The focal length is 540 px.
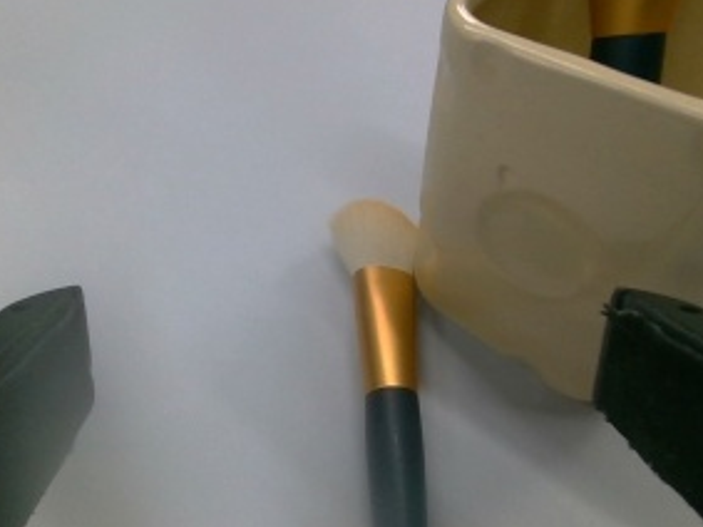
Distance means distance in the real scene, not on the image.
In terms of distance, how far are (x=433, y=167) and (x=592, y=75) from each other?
54 millimetres

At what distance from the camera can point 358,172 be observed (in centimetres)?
25.1

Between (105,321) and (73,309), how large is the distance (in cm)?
13.8

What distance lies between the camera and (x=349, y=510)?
0.521 feet

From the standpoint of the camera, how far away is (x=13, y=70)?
0.32 metres

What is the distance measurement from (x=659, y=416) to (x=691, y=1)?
0.12 meters

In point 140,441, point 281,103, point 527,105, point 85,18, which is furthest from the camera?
point 85,18

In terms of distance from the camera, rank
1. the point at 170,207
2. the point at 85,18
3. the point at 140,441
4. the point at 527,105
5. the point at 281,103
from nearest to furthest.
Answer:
the point at 527,105 < the point at 140,441 < the point at 170,207 < the point at 281,103 < the point at 85,18

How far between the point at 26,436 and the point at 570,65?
11.1 cm

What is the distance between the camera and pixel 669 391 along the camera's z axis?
3.19 inches

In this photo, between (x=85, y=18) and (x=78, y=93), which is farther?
(x=85, y=18)

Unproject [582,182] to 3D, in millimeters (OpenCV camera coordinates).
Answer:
(48, -17, 120)

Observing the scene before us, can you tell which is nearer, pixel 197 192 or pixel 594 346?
pixel 594 346

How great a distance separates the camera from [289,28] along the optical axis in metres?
0.33

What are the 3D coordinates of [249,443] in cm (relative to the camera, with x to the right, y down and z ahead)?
(-3.3, 5.8, 17.1)

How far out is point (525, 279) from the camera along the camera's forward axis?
0.15 metres

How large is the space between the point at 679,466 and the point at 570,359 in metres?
0.08

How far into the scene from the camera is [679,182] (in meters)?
0.11

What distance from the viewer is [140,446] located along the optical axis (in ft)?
0.56

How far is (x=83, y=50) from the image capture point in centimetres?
32.8

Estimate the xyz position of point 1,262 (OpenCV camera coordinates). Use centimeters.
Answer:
(-15.3, -0.1, 22.0)

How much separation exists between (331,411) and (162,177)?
0.470 feet

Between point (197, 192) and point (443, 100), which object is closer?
point (443, 100)
